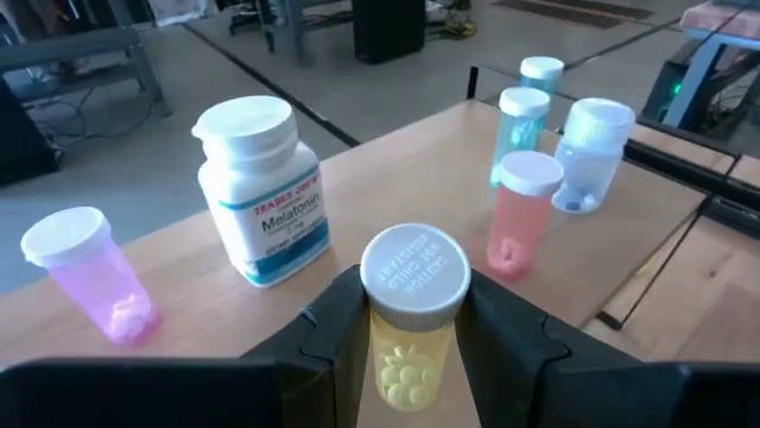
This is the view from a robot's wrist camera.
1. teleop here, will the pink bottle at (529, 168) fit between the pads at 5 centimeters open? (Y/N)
Y.
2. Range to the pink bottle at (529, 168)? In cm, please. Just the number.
16.4
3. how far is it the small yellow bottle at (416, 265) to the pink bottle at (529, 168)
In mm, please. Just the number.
93
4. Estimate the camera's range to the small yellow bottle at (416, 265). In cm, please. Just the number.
9.6
